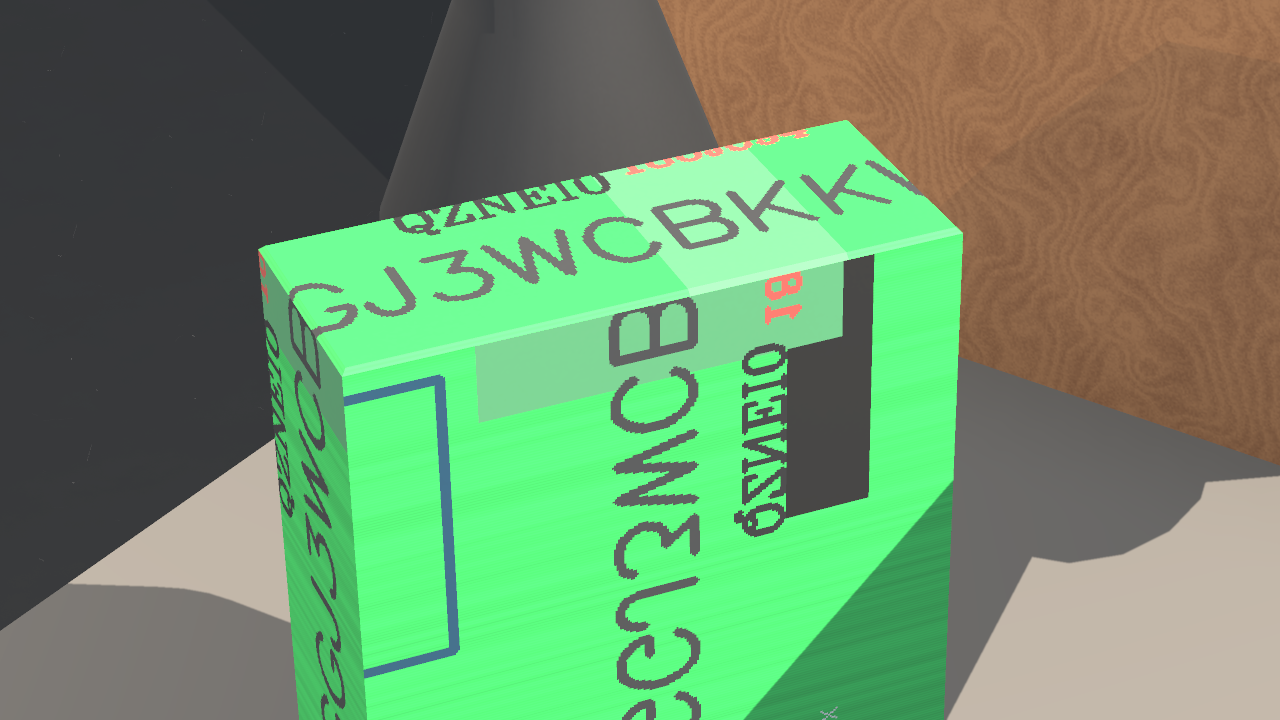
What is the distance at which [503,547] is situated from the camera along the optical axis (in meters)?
0.470

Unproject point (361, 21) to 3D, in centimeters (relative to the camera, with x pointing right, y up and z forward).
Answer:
(-21.0, 25.5, 255.5)

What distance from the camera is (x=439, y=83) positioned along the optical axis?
54.1 cm

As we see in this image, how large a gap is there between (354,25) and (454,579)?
6.915 ft

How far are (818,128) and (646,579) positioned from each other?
0.072 m

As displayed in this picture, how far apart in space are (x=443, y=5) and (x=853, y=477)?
2114 mm

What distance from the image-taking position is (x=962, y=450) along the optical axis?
0.749 meters

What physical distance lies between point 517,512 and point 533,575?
1.1 centimetres

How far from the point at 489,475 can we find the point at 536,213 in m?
0.041

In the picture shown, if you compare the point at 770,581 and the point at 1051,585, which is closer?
the point at 770,581

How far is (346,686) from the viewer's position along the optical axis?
483 millimetres

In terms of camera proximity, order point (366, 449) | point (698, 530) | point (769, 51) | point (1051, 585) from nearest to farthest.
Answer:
point (366, 449) < point (698, 530) < point (1051, 585) < point (769, 51)

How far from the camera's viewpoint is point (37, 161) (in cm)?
237.6

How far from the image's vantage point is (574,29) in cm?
52.8

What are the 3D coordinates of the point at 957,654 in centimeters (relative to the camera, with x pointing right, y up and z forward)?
(6.4, -5.9, 68.5)

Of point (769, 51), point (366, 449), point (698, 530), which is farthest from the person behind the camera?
point (769, 51)

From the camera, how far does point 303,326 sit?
45.9cm

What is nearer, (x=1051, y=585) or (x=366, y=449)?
(x=366, y=449)

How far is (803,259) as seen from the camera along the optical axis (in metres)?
0.468

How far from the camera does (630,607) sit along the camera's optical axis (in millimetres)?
484

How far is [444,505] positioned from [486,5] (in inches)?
3.95

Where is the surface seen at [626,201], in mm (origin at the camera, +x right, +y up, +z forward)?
(-2, 23, 482)
